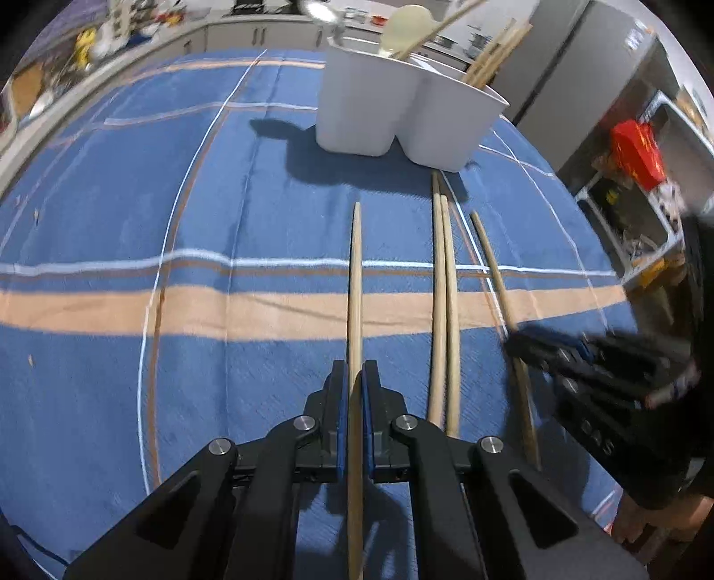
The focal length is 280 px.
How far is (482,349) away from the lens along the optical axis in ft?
0.513

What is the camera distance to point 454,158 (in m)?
0.221

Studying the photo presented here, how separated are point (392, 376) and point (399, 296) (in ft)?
0.158

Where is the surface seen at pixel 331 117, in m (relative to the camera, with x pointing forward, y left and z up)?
(0.175, 0.018, 0.137)

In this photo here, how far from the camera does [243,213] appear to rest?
0.158 m

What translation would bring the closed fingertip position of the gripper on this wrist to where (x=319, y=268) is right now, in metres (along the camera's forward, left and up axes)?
(0.023, 0.020, 0.051)

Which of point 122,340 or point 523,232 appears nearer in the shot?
point 122,340

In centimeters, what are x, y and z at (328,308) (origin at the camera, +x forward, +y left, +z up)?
(14.4, 1.4, -0.6)

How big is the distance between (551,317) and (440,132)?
0.182 m

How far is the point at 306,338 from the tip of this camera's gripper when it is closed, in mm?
28

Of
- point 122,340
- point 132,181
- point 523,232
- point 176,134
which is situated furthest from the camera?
point 523,232

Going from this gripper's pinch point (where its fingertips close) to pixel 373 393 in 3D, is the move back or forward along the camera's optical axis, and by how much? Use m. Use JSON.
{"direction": "back", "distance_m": 0.037}

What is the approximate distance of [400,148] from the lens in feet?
0.780

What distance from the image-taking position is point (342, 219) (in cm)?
17.5

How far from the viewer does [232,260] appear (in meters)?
0.142

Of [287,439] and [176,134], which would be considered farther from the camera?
[176,134]

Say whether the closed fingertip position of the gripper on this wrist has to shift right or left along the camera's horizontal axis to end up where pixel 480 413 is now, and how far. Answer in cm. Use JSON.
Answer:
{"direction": "right", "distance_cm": 7.2}

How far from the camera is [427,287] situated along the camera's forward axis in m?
0.167

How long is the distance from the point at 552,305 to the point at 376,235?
167 millimetres

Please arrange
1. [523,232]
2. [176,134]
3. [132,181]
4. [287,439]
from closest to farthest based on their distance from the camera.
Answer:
1. [287,439]
2. [132,181]
3. [176,134]
4. [523,232]

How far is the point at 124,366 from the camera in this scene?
0.098 m

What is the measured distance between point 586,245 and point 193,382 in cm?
44.4

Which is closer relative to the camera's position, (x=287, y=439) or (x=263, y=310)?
(x=287, y=439)

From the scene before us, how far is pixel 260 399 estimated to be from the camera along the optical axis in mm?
114

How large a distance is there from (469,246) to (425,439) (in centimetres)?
16.6

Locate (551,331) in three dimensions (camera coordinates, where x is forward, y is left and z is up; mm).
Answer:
(139, -123, -21)

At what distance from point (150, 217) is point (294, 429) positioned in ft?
0.536
